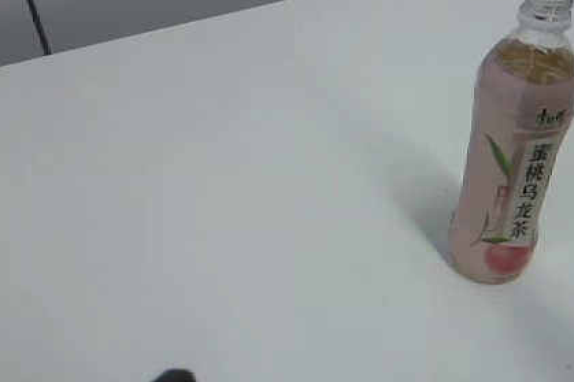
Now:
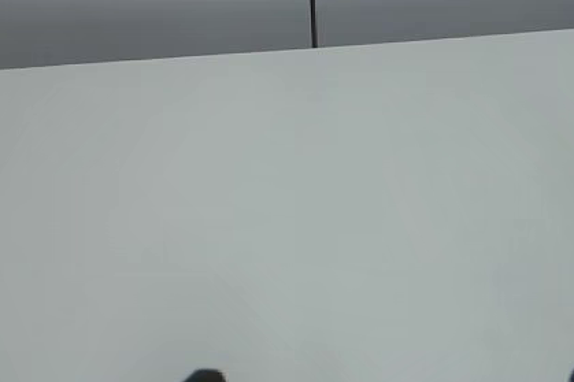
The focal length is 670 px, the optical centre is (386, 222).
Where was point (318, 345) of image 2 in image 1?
[123, 369]
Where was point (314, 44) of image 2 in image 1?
[45, 48]
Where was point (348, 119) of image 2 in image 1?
[102, 124]
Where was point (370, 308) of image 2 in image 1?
[172, 315]
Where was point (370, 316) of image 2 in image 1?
[174, 323]
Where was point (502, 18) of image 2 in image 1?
out of view
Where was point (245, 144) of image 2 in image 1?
out of view
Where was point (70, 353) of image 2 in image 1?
out of view
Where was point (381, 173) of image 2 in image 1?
[152, 173]
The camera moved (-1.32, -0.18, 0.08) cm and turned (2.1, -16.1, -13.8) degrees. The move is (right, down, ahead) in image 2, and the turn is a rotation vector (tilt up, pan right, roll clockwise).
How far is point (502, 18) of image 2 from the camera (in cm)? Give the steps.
In image 1: out of view, so can't triangulate
Depth by eye ≈ 74.3 cm
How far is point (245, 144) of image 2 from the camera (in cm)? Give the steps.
In image 1: out of view, so can't triangulate
Depth by eye ≈ 52.2 cm
